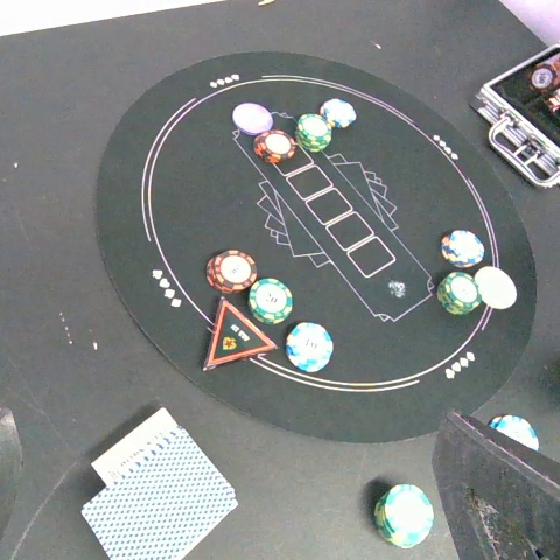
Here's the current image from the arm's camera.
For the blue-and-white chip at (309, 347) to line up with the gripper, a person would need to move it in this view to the left.
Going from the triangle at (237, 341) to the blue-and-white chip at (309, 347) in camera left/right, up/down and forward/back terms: 0.064 metres right, 0.006 metres down and 0.009 metres forward.
